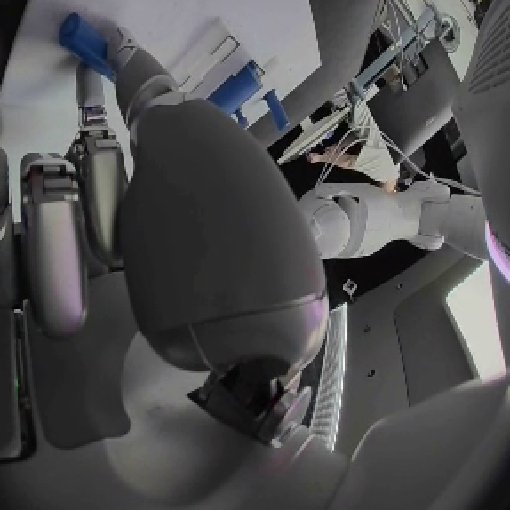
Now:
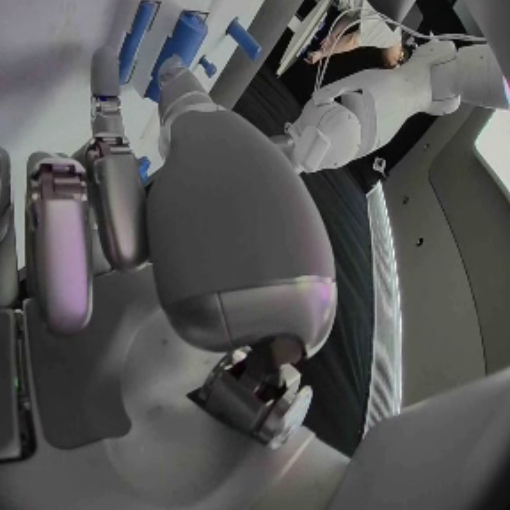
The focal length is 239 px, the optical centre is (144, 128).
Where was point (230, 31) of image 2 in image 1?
[267, 97]
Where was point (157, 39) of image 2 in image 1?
[223, 73]
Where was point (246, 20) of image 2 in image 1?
[280, 95]
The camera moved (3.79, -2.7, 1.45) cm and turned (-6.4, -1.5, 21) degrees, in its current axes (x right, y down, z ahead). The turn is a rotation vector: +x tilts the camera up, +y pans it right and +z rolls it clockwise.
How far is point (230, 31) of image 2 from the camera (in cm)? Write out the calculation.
Same point in image 1: (267, 97)
Lens distortion: too large to triangulate
Depth by eye ~ 25.7 cm
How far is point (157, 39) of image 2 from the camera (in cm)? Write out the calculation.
Same point in image 1: (223, 73)
Lens distortion: too large to triangulate
Depth by eye ~ 16.2 cm
